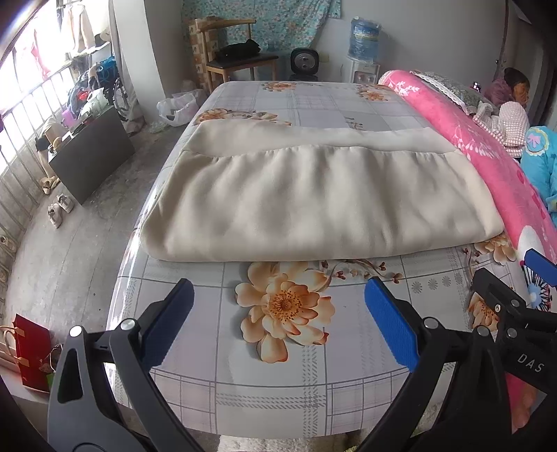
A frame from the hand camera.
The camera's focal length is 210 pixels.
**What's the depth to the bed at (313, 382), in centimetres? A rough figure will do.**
15 cm.

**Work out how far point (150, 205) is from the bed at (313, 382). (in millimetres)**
They're about 305 mm apart.

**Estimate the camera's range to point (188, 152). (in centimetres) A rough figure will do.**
It's about 28 cm away.

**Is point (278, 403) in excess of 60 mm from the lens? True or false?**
True.

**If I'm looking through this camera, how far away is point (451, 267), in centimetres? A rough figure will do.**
It's 21 cm away.

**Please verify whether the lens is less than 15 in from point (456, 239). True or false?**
True.

